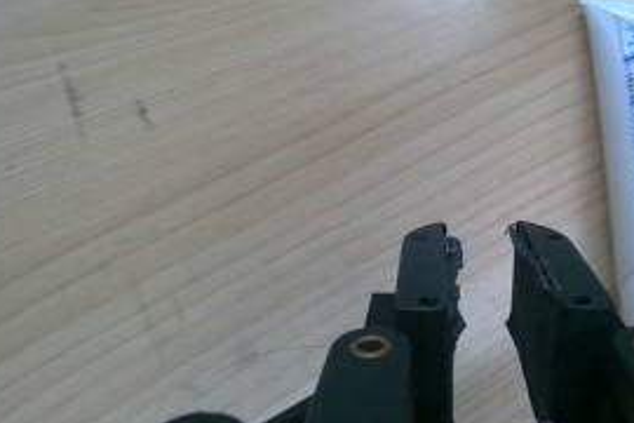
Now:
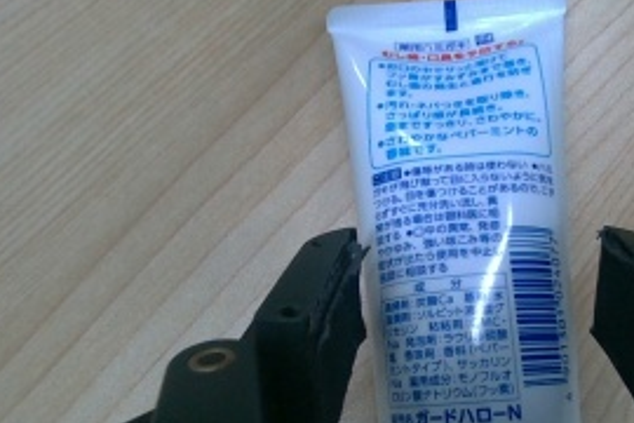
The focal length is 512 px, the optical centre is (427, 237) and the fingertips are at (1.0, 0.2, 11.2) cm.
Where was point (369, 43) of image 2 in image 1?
[612, 12]
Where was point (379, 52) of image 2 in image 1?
[619, 16]
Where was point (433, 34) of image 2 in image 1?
out of view
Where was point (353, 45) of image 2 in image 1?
[602, 12]
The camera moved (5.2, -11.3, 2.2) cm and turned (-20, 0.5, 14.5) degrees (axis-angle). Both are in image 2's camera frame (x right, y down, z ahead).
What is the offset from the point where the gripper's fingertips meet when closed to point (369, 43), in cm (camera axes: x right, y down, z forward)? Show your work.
Same point in image 1: (612, 12)
Lens distortion: small
With the camera's turn undone = (612, 12) rotated by (20, -0.5, -14.5) degrees = (553, -306)
Parallax in y = -306 − 43 = -349 px
Pixels from centre = -306 − 237 = -543 px
Depth = (focal length × move down − pixels from centre × move ahead) / parallax = (512 × (-11.3) − (-543) × 2.2) / (-349) = (-5785.6 − (-1194.6)) / (-349) = -4591 / (-349) = 13.2 cm
Right of the camera = (x − centre x) × depth / focal length = (369 − 427) × 13.2 / 512 = -1.5 cm
Down from the camera = (y − centre y) × depth / focal length = (43 − 237) × 13.2 / 512 = -5.0 cm
From the fingertips = (right, down, depth) − fingertips = (-1.5, -5.0, 13.2) − (1.0, 0.2, 11.2) = (-2.5, -5.2, 2.0) cm
Is that point where the fingertips would close? no
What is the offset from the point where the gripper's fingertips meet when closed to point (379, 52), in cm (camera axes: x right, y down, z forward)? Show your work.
Same point in image 1: (619, 16)
Lens distortion: small
With the camera's turn undone = (619, 16) rotated by (20, -0.5, -14.5) degrees = (562, -302)
Parallax in y = -302 − 52 = -354 px
Pixels from centre = -302 − 237 = -539 px
Depth = (focal length × move down − pixels from centre × move ahead) / parallax = (512 × (-11.3) − (-539) × 2.2) / (-354) = (-5785.6 − (-1185.8)) / (-354) = -4599.8 / (-354) = 13.0 cm
Right of the camera = (x − centre x) × depth / focal length = (379 − 427) × 13.0 / 512 = -1.2 cm
Down from the camera = (y − centre y) × depth / focal length = (52 − 237) × 13.0 / 512 = -4.7 cm
From the fingertips = (right, down, depth) − fingertips = (-1.2, -4.7, 13.0) − (1.0, 0.2, 11.2) = (-2.2, -4.9, 1.8) cm
Is that point where the fingertips would close? no
